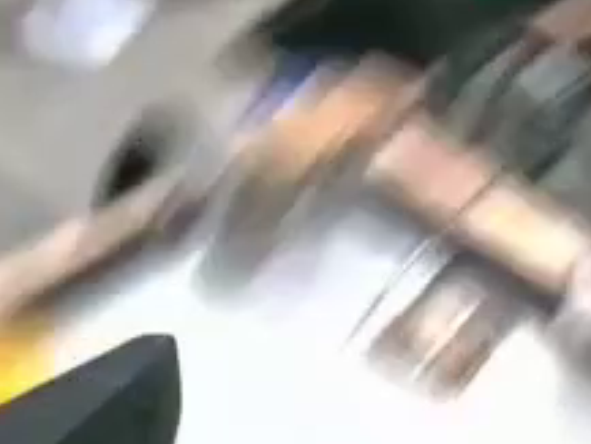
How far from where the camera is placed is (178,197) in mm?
656

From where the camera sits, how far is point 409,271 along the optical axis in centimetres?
73.6

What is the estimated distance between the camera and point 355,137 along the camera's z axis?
0.662 metres

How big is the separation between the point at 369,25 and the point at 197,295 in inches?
12.03

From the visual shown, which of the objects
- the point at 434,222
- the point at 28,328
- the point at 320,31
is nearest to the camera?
the point at 320,31

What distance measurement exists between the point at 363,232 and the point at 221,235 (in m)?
0.158

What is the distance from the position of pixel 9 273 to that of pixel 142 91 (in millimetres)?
1978

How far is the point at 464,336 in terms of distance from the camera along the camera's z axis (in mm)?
686

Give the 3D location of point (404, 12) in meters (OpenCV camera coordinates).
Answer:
(0.045, -0.086, 0.360)

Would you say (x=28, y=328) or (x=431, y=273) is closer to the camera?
(x=28, y=328)

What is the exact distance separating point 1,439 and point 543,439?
0.611m

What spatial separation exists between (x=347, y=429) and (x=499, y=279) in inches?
9.82

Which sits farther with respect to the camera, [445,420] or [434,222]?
[434,222]

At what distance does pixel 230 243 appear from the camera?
2.127 ft

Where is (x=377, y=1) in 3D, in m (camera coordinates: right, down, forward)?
(0.035, -0.091, 0.364)

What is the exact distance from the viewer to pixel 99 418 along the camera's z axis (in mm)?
86

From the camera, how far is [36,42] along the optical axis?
2518mm

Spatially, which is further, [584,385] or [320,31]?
[584,385]

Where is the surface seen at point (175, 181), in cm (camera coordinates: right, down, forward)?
(-8.9, -3.1, 69.7)

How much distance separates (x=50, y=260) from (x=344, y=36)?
300mm

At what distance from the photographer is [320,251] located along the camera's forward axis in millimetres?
719

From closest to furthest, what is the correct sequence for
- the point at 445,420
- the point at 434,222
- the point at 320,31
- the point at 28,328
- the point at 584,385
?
the point at 320,31 → the point at 28,328 → the point at 445,420 → the point at 584,385 → the point at 434,222

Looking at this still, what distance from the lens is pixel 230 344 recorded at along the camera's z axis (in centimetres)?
60.2
